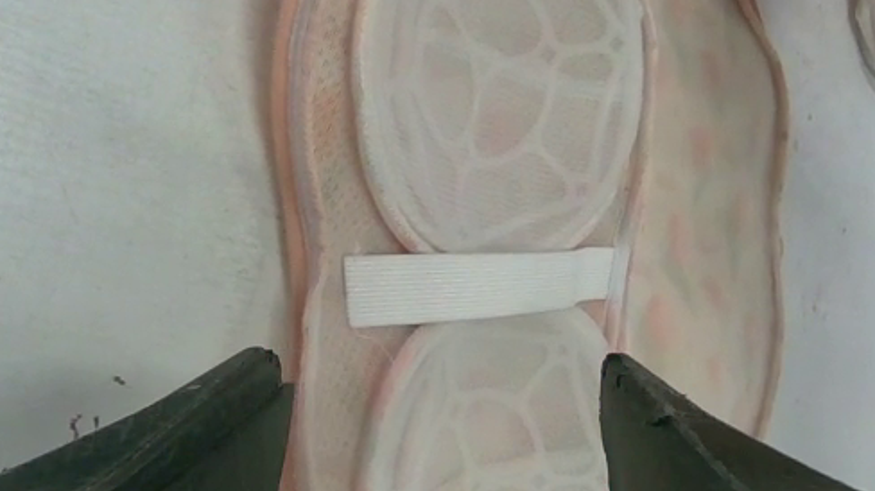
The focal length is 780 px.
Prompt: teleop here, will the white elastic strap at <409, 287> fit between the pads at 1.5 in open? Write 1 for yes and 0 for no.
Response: 1

